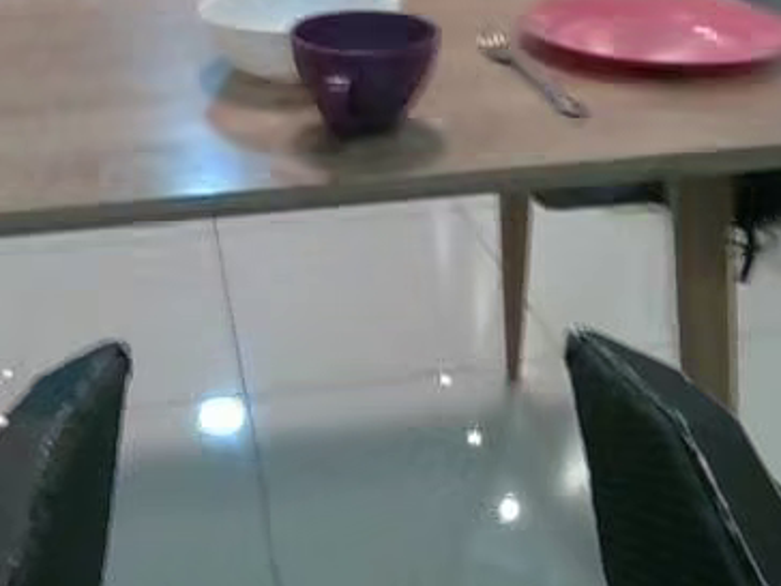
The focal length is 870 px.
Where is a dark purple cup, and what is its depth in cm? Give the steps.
Pixel: (344, 71)
Endpoints: (306, 81), (433, 60)
Span in the image = sqrt((433 - 306)^2 + (81 - 60)^2) = 129 px
Actual span ≈ 7.4 cm
Depth = focal length * actual span / span in the image = 870 * 7.4 / 129 = 49.9 cm
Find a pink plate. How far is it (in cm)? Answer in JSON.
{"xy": [625, 28], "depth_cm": 71.9}
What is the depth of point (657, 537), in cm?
8.1
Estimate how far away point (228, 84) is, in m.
0.638
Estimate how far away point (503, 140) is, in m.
0.541
